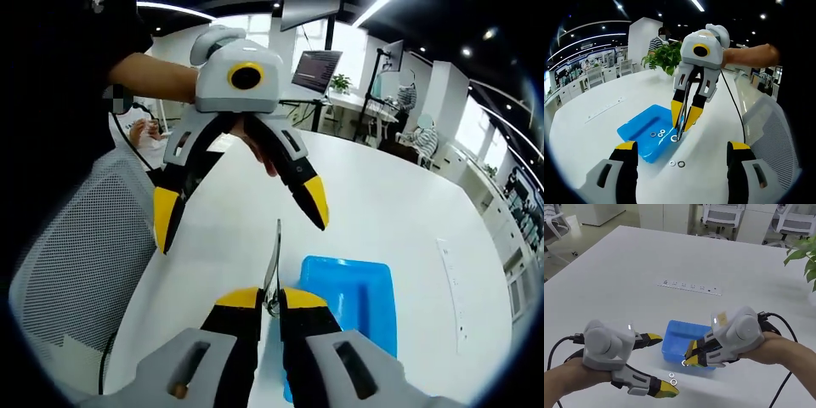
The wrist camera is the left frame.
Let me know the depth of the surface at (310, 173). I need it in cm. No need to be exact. 16
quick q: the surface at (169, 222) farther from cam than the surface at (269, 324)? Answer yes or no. no
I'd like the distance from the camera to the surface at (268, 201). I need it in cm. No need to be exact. 34
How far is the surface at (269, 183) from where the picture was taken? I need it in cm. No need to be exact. 38
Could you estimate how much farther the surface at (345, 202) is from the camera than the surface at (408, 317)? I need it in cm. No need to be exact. 18
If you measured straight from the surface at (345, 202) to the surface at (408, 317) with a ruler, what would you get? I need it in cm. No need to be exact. 26
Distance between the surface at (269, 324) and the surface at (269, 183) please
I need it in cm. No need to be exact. 27
